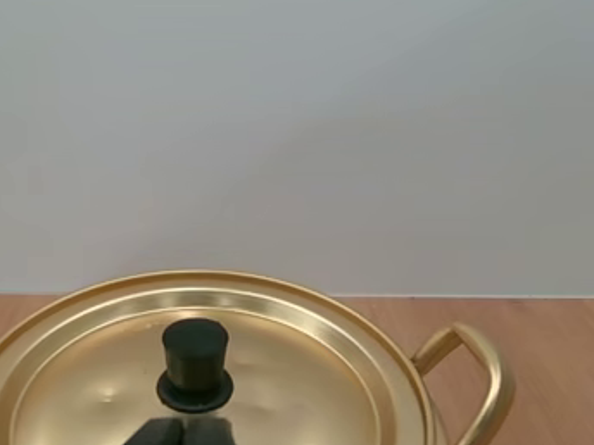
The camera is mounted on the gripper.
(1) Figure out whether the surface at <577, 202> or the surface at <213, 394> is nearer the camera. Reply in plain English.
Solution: The surface at <213, 394>, I think.
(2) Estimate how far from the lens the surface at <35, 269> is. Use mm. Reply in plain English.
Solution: The camera is 423 mm from the surface at <35, 269>.
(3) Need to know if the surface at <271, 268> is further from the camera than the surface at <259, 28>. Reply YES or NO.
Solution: YES.
